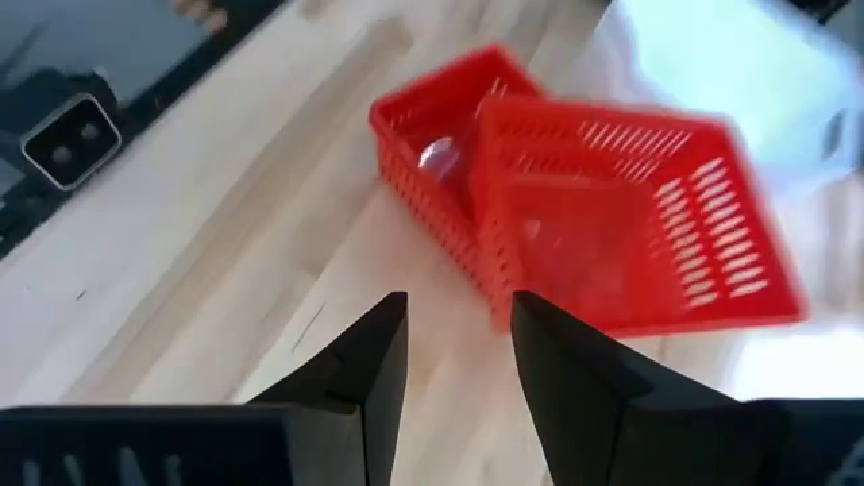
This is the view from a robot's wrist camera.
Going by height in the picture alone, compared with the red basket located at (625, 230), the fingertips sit lower.
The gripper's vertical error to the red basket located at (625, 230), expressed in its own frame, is 4.6 centimeters down.
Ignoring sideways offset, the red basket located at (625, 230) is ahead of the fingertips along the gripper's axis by 19.7 centimeters.
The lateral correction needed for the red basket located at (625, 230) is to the right.
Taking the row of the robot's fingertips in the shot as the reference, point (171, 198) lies above it.
